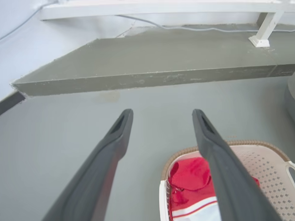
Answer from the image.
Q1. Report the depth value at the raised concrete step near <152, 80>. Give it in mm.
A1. 581 mm

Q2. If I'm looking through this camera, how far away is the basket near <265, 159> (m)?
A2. 0.343 m

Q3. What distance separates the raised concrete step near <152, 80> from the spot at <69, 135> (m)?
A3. 0.349 m

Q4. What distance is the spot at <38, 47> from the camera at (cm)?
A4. 53.5 cm

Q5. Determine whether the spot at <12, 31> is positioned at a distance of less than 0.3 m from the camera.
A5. No

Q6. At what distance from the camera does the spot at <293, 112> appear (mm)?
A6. 448 mm

